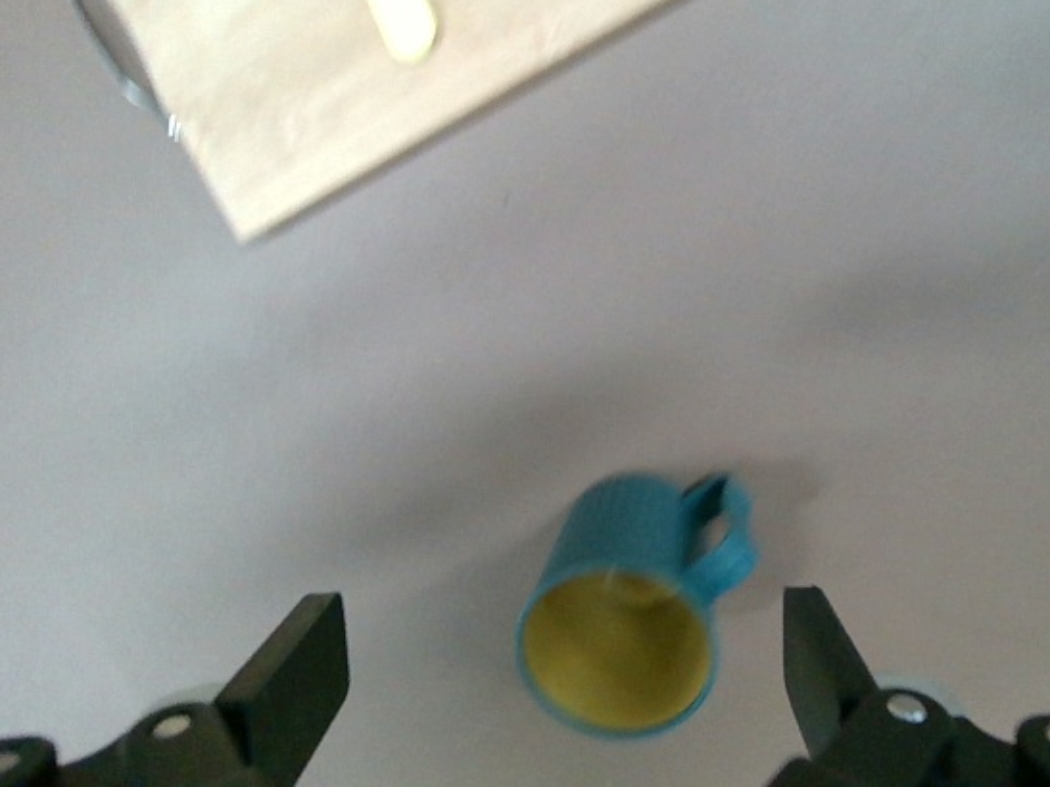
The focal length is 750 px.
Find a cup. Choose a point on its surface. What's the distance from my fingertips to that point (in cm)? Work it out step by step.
Where the fingertips would meet: pixel (570, 599), depth ≈ 16.4 cm
Cup: pixel (642, 613), depth ≈ 36.6 cm
Forward = object depth − fingertip depth = 36.6 − 16.4 = 20.2 cm
Right of the fingertips ≈ 2.2 cm
Down from the fingertips ≈ 8.0 cm
Distance = √(forward² + right² + down²) = √(20.2² + 2.2² + 8.0²) = 21.8 cm
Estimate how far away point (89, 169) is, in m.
0.377
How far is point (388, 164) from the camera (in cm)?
35.7
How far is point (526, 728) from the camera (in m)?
0.414
